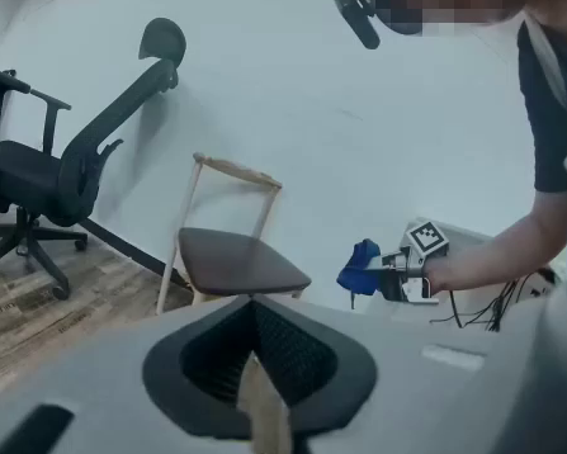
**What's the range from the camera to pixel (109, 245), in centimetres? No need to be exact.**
I'd estimate 85 centimetres.

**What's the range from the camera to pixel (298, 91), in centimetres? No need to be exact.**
I'd estimate 74 centimetres.

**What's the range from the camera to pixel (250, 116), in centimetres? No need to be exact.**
I'd estimate 76 centimetres.

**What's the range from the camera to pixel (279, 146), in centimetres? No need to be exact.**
I'd estimate 79 centimetres.

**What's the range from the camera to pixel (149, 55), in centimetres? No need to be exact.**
I'd estimate 46 centimetres.

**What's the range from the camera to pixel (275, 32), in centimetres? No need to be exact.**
I'd estimate 67 centimetres.

